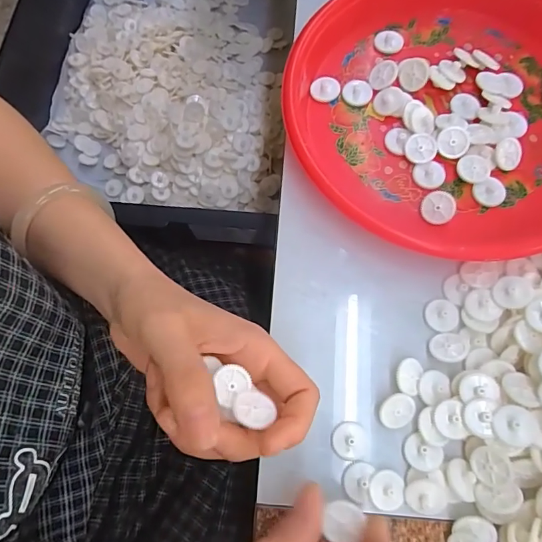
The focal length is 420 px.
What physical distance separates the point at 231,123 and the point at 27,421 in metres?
0.38

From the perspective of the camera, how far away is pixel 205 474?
0.33m

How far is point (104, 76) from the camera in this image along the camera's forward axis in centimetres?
56.5

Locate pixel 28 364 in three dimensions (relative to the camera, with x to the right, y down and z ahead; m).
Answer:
(-0.129, 0.050, 0.226)

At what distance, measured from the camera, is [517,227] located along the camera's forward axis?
0.867ft

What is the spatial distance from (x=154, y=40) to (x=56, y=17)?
15.3 cm

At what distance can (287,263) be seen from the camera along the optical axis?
0.951ft

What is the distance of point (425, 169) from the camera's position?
0.974 feet

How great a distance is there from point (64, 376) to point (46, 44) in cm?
54.5

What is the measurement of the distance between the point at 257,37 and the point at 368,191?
0.42 meters

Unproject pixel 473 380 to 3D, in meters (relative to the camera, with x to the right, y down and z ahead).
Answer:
(0.118, 0.064, 0.242)

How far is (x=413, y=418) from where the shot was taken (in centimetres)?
24.7

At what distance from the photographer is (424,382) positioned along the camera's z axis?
0.827 ft

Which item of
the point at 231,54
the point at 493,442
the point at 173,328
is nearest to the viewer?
the point at 173,328

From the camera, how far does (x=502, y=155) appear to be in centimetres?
29.4

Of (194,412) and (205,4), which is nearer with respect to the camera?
(194,412)

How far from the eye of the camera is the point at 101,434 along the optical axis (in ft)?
0.94

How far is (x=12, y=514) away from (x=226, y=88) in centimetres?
48.3

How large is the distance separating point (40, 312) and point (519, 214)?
29.8 centimetres

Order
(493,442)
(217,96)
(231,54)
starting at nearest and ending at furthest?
(493,442)
(217,96)
(231,54)

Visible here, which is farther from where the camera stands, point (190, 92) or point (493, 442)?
point (190, 92)

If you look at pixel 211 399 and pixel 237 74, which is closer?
pixel 211 399

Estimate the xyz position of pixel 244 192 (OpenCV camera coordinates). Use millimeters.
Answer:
(-31, -92, 497)
